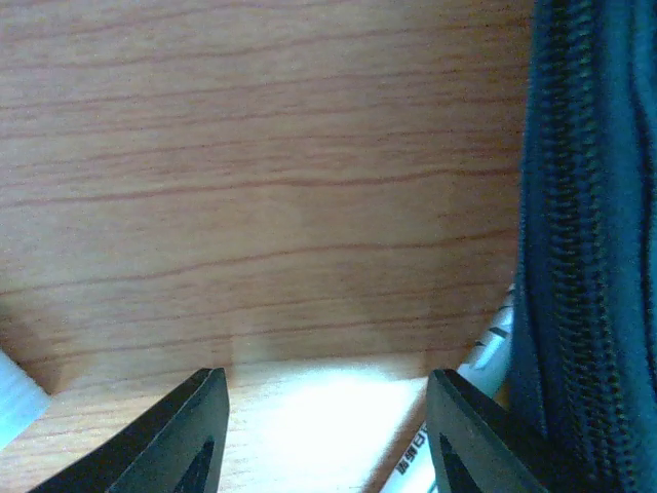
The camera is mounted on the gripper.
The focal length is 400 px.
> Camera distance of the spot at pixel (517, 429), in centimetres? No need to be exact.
6 centimetres
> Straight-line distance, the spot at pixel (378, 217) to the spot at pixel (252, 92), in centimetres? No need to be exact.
4 centimetres
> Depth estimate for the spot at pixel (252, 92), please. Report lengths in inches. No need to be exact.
3 inches
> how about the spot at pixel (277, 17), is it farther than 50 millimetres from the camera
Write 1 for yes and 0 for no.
1
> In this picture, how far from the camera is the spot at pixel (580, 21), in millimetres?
60 millimetres
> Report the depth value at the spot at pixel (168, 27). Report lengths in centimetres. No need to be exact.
8 centimetres
